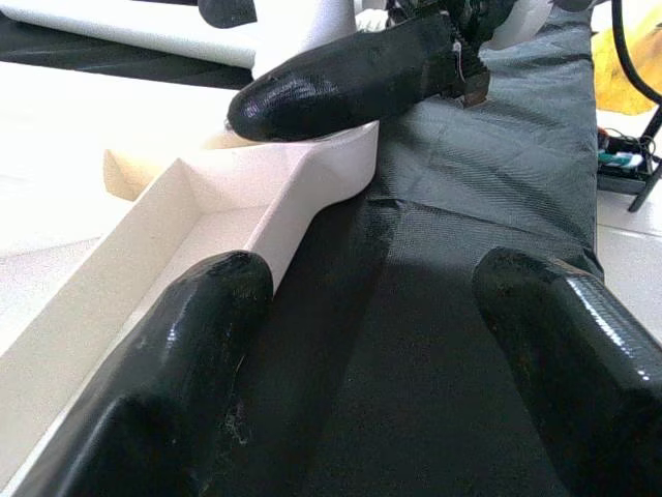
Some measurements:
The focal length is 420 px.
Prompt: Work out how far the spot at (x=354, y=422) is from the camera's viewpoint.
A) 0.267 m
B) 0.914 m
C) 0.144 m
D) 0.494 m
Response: C

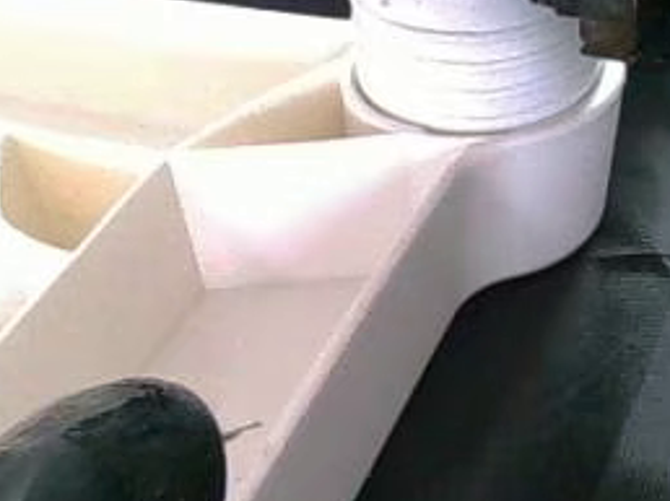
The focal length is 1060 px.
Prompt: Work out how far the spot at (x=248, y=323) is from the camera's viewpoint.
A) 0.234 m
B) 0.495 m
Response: A

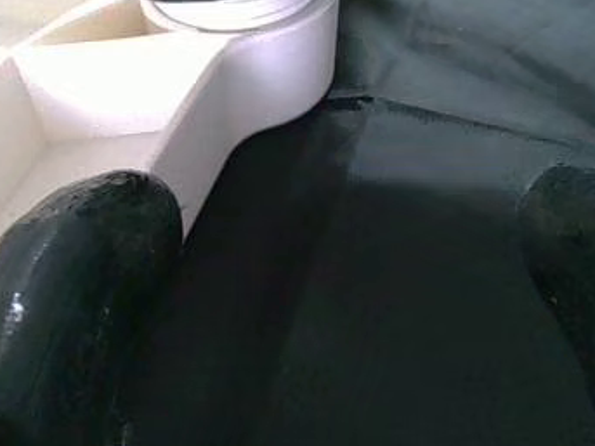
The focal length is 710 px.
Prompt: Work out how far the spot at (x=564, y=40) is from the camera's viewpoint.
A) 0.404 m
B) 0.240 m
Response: B

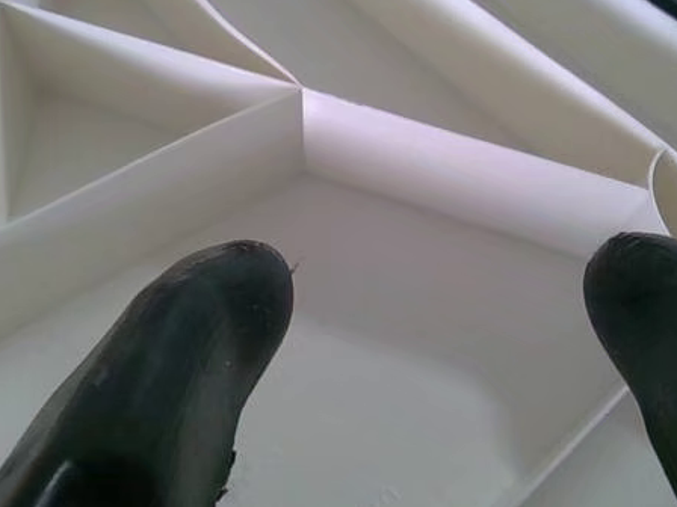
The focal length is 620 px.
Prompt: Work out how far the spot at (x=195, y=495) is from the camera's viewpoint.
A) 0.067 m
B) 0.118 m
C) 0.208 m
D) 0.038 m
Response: A

